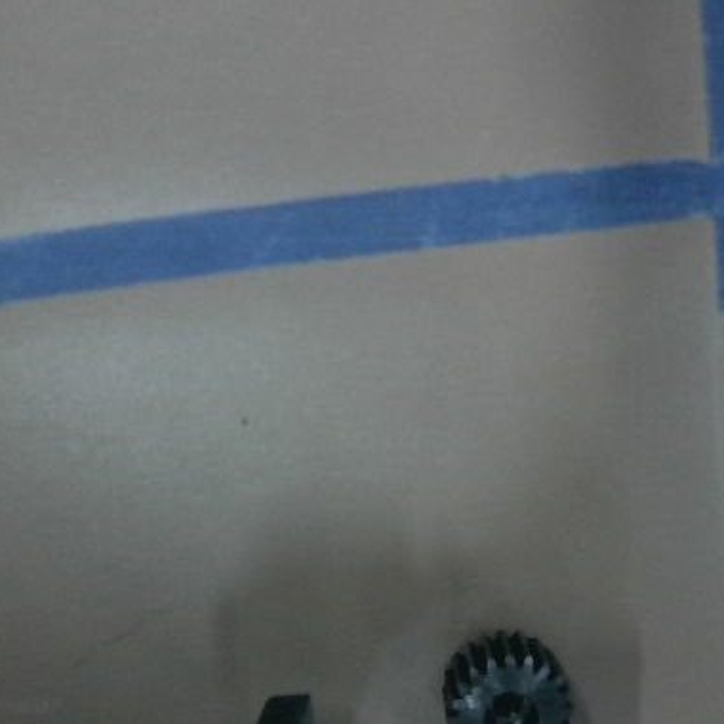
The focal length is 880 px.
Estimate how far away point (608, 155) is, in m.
0.144
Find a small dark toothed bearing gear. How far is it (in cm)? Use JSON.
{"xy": [505, 683], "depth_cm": 15.5}
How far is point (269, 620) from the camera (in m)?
0.153
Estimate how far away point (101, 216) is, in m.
0.140
